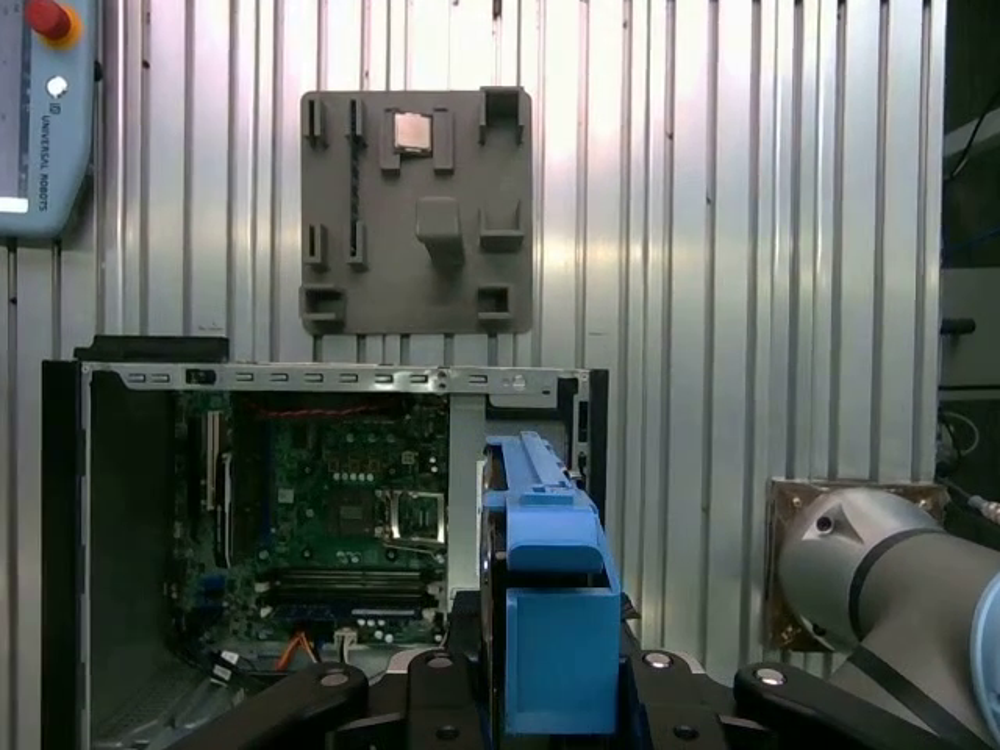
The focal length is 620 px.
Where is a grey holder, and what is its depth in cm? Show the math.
Pixel: (414, 175)
Edges: (416, 92), (416, 332)
Apparent size = 332 − 92 = 240 px
Physical size ≈ 21.5 cm
Depth = focal length × physical size ÷ apparent size = 620 × 21.5 ÷ 240 = 55.5 cm
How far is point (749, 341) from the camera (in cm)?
57.4
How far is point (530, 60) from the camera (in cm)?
56.6
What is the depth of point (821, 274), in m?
0.573
